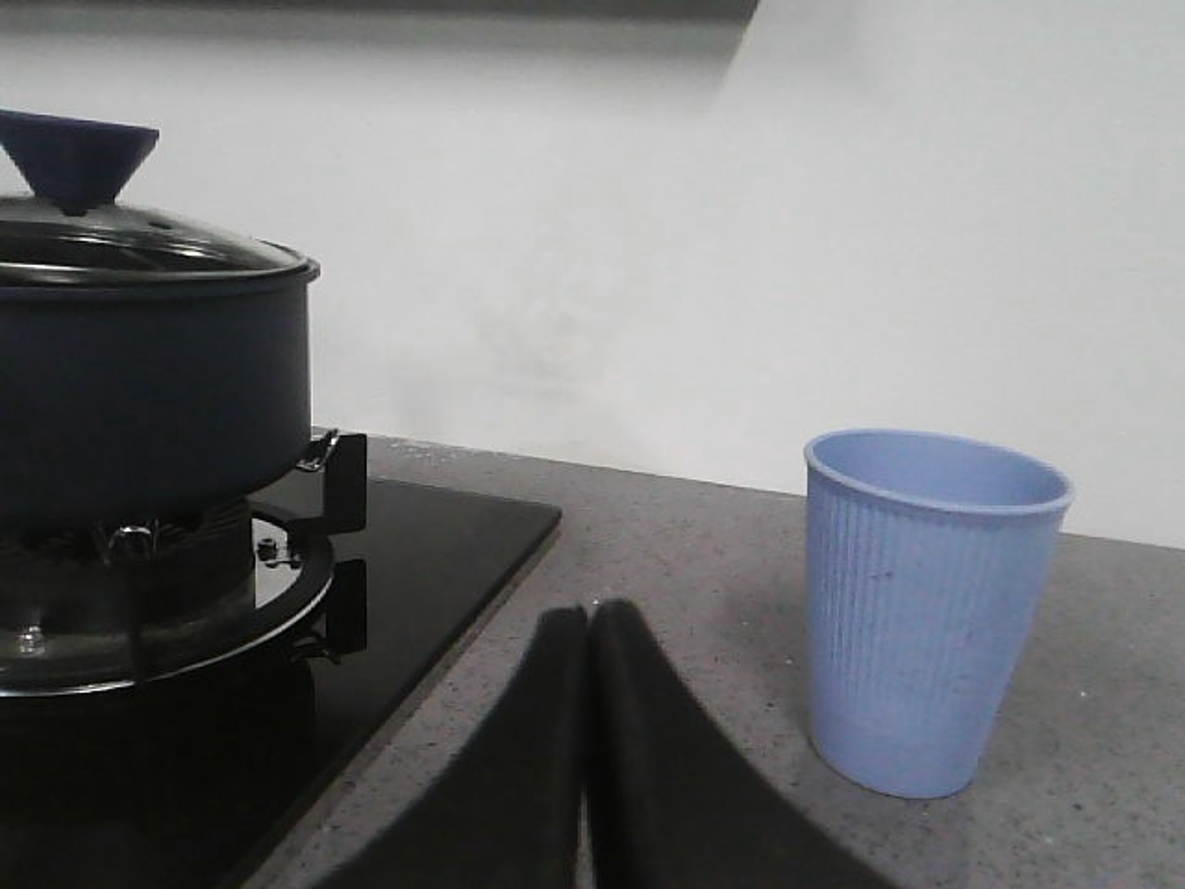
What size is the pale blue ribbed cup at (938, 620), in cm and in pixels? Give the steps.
Actual size ≈ 12.0 cm
Edges: (938, 434), (938, 795)
Size in pixels = 795 − 434 = 361 px
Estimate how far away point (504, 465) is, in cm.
59.1
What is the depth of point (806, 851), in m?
0.063
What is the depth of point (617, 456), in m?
0.607
